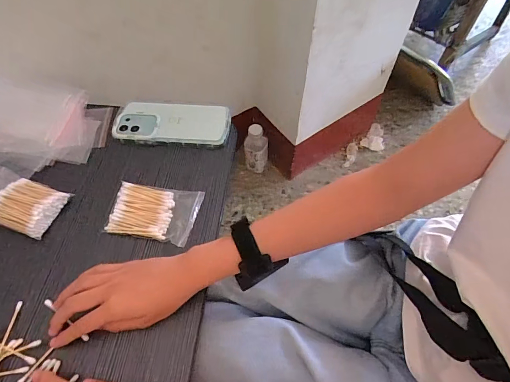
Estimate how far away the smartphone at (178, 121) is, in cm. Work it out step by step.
Edge pixels: (113, 120), (230, 126)
Physical span across the view ≈ 17.4 cm
Apparent span = sqrt((230 - 113)^2 + (126 - 120)^2) = 117 px
Focal length ≈ 330 px
Depth = focal length * physical span / apparent span = 330 * 17.4 / 117 = 49.1 cm
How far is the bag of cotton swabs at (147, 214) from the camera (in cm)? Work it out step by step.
Edge pixels: (114, 204), (195, 220)
Physical span across the view ≈ 10.5 cm
Apparent span = sqrt((195 - 114)^2 + (220 - 204)^2) = 83 px
Depth = focal length * physical span / apparent span = 330 * 10.5 / 83 = 41.7 cm
